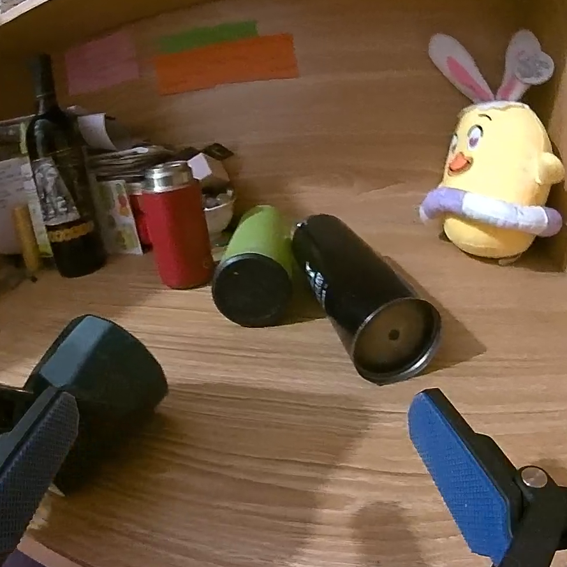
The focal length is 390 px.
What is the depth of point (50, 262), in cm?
54.3
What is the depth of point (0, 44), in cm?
40.3
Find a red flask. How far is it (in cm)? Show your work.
Pixel: (172, 197)
Endpoints: (161, 165), (194, 286)
Apparent span = sqrt((194 - 161)**2 + (286 - 165)**2) = 125 px
Real span ~ 13.0 cm
Distance from the camera = focal length * real span / apparent span = 390 * 13.0 / 125 = 40.6 cm
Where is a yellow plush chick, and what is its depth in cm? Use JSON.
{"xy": [502, 165], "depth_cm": 31.3}
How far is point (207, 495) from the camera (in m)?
0.183
